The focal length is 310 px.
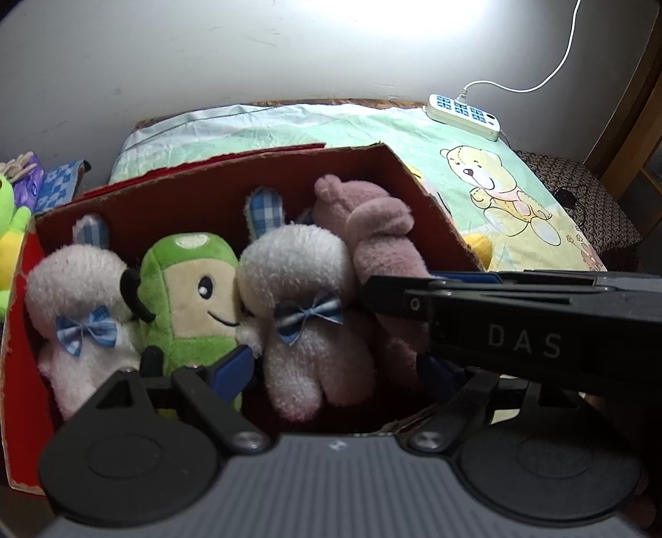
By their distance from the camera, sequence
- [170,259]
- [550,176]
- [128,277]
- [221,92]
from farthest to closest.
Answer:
[550,176] → [221,92] → [170,259] → [128,277]

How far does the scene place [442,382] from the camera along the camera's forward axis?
0.357 feet

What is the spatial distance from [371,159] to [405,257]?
0.363 feet

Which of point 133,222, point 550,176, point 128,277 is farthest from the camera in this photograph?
point 550,176

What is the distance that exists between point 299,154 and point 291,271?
0.096m

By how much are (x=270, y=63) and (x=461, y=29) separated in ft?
1.459

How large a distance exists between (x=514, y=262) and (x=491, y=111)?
2.080 feet

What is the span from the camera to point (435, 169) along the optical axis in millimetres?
469

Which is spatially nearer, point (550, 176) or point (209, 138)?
point (209, 138)

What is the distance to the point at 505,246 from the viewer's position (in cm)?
38.7

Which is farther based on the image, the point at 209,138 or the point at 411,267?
the point at 209,138

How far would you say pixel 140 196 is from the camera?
17.9 centimetres

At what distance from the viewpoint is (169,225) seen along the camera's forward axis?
208 millimetres

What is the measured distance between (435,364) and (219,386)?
0.277 ft

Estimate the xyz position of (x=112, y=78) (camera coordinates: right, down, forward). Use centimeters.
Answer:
(-42.4, -36.5, 36.0)

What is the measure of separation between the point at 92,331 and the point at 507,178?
2.051ft

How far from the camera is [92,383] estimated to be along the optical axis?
12.5 cm

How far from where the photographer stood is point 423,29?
1.614ft

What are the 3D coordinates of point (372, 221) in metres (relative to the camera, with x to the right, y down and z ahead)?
(0.018, -0.031, 0.175)

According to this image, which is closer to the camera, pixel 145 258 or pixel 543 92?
pixel 145 258

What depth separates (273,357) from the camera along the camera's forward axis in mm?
175

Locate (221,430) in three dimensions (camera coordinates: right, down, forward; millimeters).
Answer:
(-28, 36, 62)

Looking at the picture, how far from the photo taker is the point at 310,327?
176mm
